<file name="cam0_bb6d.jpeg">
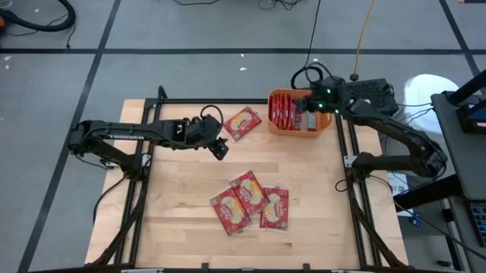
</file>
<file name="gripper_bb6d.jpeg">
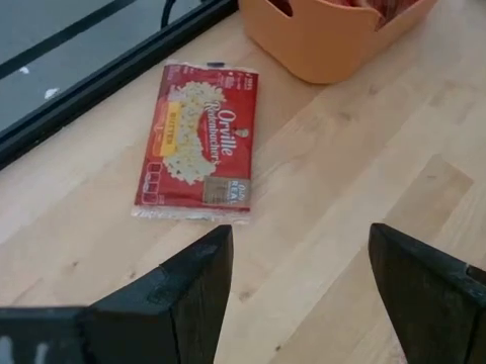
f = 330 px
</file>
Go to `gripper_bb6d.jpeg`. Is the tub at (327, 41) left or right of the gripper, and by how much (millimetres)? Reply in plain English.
About 40mm to the right.
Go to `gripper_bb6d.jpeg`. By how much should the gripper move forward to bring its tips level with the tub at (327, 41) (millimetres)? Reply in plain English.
That'd be 242mm.
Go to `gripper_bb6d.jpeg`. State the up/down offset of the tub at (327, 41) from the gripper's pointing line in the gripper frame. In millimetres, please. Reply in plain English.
The tub at (327, 41) is 78mm up.
